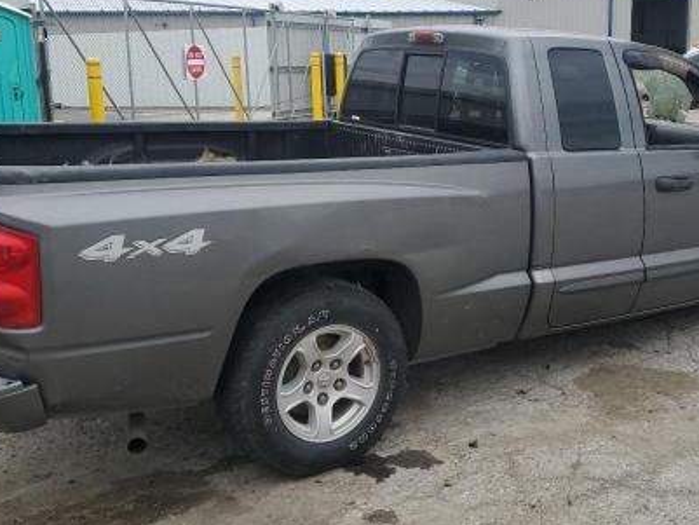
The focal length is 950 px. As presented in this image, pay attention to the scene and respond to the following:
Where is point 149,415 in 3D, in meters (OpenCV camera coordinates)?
(-0.99, 0.75, 4.76)

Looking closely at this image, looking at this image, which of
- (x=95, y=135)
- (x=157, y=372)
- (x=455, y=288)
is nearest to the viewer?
(x=157, y=372)

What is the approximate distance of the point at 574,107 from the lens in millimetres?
4627

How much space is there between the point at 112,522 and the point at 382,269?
1497 mm

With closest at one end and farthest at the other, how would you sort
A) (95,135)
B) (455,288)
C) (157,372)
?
1. (157,372)
2. (455,288)
3. (95,135)

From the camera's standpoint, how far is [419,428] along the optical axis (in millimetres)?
4517

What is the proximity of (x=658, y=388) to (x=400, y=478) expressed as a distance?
1.71 m

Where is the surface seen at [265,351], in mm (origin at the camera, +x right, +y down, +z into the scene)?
(-323, 344, 3717)

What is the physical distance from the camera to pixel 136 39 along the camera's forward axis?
23.9m

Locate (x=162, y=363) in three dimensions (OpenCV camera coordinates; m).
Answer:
(-0.68, 0.37, 3.53)

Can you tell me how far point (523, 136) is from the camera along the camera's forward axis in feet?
14.5

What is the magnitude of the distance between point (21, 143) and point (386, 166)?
2238 mm

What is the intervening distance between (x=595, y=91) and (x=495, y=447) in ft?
6.05

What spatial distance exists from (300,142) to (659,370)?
8.27 feet

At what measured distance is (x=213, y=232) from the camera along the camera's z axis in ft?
11.5

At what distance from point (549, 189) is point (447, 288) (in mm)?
725

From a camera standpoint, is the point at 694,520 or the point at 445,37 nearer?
the point at 694,520

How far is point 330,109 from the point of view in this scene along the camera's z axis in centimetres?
1887

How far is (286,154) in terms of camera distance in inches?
232

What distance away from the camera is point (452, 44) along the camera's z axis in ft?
16.1

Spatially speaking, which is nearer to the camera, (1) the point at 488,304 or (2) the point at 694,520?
(2) the point at 694,520

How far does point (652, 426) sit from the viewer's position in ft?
14.6
